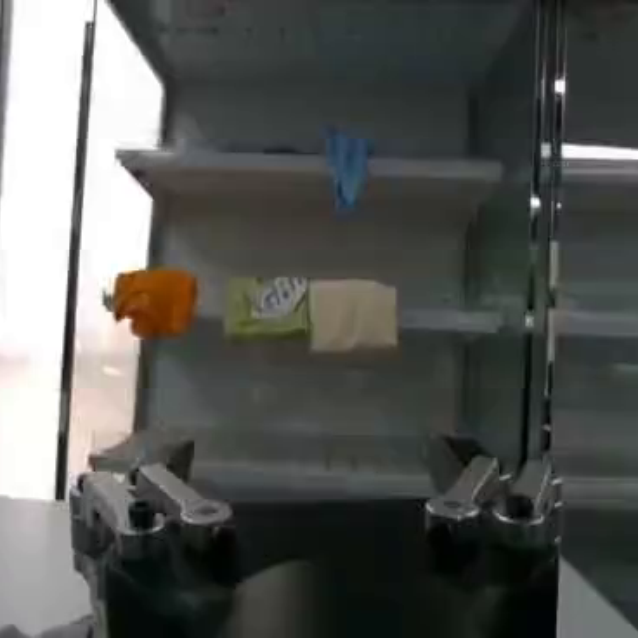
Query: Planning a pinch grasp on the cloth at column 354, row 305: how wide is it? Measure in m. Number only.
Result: 0.19
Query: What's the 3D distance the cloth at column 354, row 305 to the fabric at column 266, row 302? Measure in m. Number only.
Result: 0.19
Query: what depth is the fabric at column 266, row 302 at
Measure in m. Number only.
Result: 1.27
